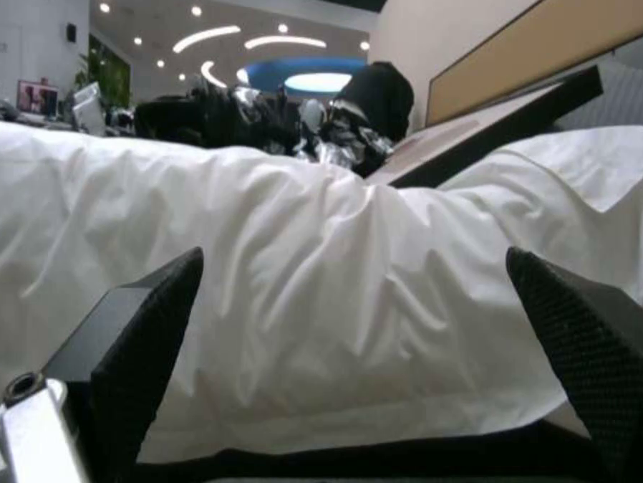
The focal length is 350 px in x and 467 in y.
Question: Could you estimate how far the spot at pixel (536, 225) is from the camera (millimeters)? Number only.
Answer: 299

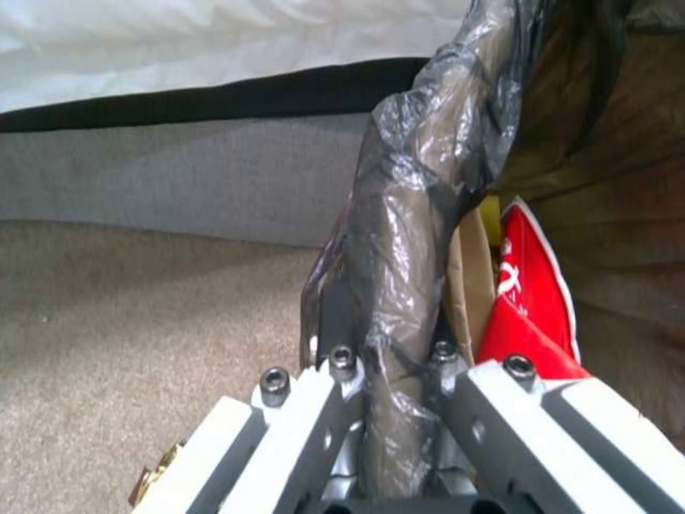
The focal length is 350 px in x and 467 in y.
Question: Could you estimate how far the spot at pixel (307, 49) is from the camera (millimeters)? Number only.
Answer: 321

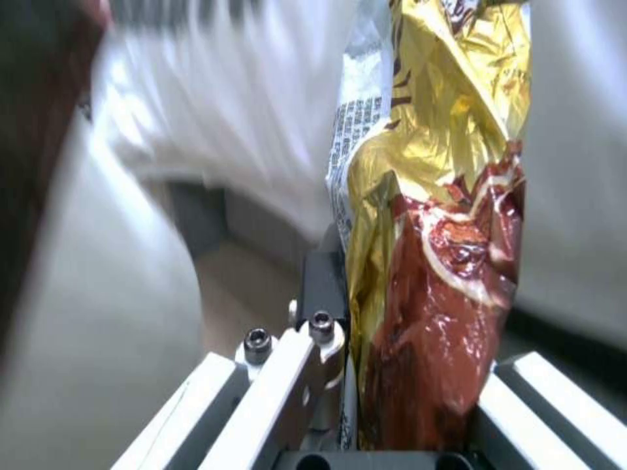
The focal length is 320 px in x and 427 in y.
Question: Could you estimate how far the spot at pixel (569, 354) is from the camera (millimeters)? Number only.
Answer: 267

